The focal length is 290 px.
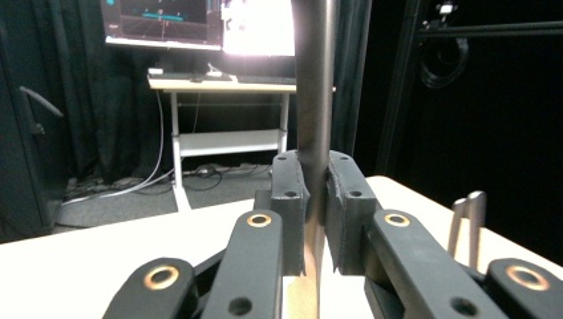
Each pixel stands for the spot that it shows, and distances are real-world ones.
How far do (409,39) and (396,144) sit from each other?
516 millimetres

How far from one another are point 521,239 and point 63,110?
233.0 cm

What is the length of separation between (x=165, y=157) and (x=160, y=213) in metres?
0.479

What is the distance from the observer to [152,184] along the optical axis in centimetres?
190.9

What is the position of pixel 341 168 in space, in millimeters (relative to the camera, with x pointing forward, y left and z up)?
(94, -20, -3)

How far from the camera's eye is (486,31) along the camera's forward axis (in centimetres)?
112.3

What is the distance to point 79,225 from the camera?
1.443 m

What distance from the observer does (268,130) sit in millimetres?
2038

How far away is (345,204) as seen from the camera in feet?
0.252

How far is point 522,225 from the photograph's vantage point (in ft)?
3.594

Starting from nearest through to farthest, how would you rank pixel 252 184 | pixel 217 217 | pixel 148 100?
pixel 217 217 < pixel 148 100 < pixel 252 184

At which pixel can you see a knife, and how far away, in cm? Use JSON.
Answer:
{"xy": [315, 100], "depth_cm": 8.5}

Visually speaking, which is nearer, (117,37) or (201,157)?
(117,37)

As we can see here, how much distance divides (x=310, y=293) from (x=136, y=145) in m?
2.021

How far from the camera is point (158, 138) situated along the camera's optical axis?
6.247 feet

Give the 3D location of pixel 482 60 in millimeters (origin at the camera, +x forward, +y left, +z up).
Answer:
(1186, -833, 413)

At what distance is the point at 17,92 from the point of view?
1075 mm

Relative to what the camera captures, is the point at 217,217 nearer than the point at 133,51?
Yes
